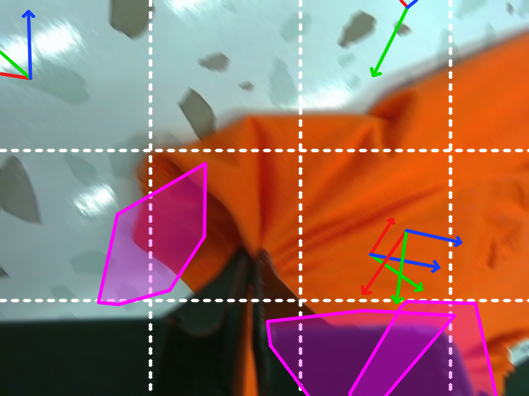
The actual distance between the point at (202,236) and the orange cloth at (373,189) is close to 9.2 cm.
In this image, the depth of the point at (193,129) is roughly 13.2 cm.
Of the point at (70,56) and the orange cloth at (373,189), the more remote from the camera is the orange cloth at (373,189).
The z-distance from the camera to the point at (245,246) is 14.3 cm.
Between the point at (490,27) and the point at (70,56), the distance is 19.2 cm.
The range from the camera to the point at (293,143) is 14.5 cm.
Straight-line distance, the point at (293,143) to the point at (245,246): 5.0 cm.
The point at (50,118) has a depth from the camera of 11.3 cm.
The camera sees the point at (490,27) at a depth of 16.2 cm.
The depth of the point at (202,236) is 15.2 cm.
